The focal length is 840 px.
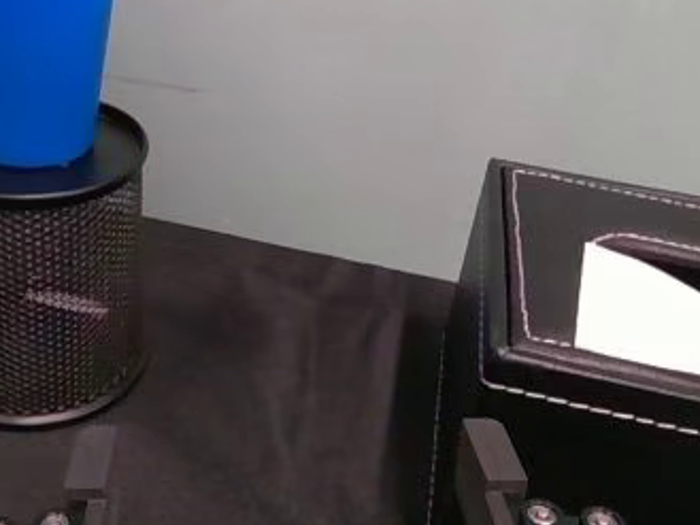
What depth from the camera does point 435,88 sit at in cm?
69.3

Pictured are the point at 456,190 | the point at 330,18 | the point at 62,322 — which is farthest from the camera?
the point at 456,190

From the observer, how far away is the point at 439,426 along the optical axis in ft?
1.07

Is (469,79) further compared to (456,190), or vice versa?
(456,190)

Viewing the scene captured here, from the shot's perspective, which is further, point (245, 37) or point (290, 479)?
point (245, 37)

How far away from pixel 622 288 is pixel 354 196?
0.50 meters

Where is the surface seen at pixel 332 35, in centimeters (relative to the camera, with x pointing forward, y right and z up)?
(67.6, -1.4, 18.7)

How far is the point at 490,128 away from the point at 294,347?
0.40m

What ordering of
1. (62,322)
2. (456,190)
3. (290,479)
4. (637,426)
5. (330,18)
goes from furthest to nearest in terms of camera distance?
(456,190) → (330,18) → (290,479) → (62,322) → (637,426)

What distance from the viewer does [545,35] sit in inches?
26.02

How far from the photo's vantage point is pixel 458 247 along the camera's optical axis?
770mm

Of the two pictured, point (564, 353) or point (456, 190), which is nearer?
point (564, 353)

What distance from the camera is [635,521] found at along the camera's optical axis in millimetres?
247

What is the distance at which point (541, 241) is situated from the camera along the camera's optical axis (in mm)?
288

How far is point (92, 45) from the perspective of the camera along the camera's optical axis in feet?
0.83

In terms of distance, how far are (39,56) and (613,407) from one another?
0.19 metres

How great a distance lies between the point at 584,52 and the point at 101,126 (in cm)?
47.0

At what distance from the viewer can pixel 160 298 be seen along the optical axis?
1.243ft

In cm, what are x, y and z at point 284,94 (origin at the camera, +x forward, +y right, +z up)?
(70.9, -5.6, 14.4)

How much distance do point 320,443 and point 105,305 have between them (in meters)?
0.10

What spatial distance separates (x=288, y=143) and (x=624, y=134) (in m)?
0.27

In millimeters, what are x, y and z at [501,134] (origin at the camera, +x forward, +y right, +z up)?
(709, 123, 107)

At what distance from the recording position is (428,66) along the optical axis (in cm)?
68.3
